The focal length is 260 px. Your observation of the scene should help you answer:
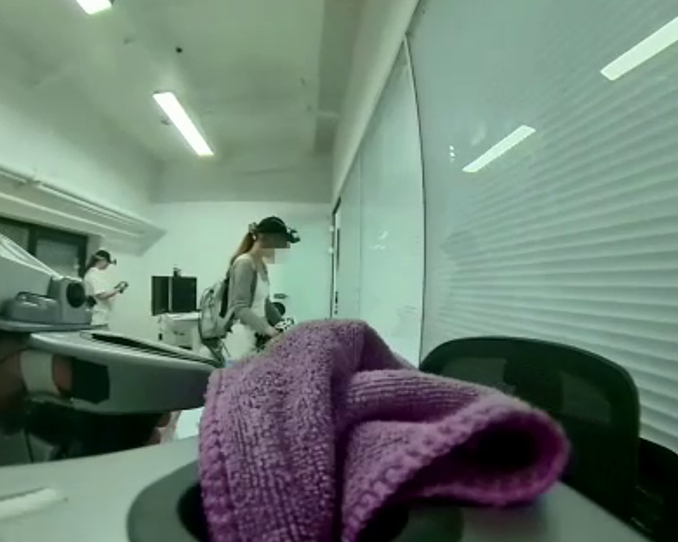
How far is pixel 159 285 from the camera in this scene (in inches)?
117.43

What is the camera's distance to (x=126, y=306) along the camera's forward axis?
143.22 inches

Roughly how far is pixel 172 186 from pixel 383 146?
4.110 meters

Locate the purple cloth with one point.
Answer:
[346, 429]

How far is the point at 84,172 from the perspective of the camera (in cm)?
238.4

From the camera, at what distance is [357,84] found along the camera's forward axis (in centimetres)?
214.1

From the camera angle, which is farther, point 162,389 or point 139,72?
point 139,72

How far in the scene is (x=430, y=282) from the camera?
3.152 feet

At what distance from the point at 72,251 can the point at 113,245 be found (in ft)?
2.271

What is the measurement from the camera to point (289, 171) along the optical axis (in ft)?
14.172

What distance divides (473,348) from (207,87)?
11.752ft

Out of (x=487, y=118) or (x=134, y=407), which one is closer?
(x=134, y=407)

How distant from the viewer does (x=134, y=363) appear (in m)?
0.091

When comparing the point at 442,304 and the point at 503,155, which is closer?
the point at 503,155

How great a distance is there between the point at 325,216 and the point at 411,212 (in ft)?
10.847

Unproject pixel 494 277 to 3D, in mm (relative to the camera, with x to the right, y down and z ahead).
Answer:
(390, 10, 617)

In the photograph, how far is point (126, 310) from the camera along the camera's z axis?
363.1cm

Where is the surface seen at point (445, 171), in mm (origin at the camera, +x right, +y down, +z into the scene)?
(366, -342, 855)
